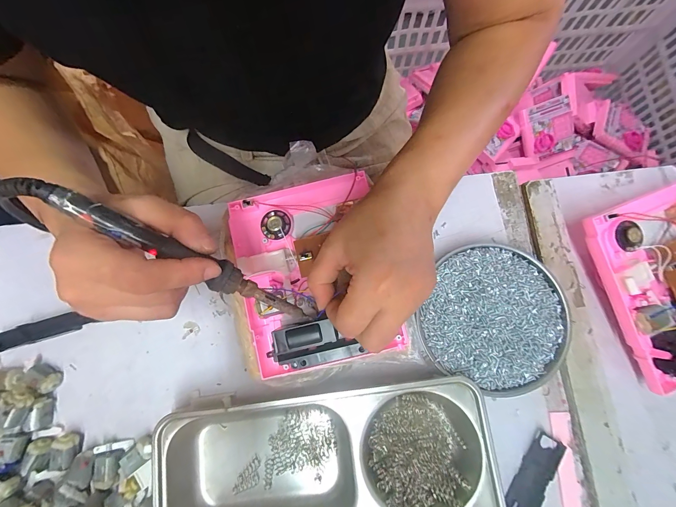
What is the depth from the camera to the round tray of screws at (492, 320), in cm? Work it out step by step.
Edge pixels: (416, 319), (569, 319)
Actual size across the line of sight ≈ 14.5 cm
Size in the image = 569 - 416 = 153 px
Focal length ≈ 300 px
Distance = focal length * actual size / size in the image = 300 * 14.5 / 153 = 28.4 cm
